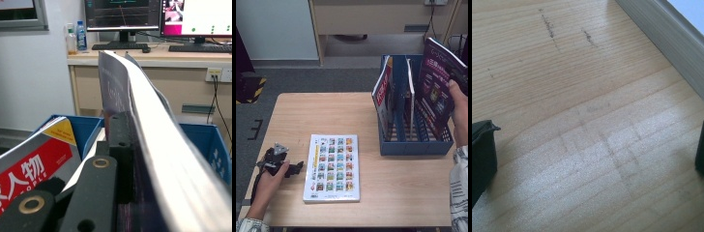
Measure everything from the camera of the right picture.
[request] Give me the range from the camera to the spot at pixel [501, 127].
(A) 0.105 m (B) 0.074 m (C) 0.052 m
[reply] A
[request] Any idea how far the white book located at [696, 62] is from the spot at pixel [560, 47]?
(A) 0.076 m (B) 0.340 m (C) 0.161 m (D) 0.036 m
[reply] A
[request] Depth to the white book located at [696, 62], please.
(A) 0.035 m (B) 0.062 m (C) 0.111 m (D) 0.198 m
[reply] C
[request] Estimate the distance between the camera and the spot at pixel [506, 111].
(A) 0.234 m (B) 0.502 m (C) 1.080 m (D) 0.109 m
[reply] D
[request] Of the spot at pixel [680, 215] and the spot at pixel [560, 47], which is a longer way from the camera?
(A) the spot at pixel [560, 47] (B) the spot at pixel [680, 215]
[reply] A
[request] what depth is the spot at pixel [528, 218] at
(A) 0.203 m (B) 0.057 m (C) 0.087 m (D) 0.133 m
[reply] C
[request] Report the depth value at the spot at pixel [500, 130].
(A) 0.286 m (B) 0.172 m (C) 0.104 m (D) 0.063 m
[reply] C
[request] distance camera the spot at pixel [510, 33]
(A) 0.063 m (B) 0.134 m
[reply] B
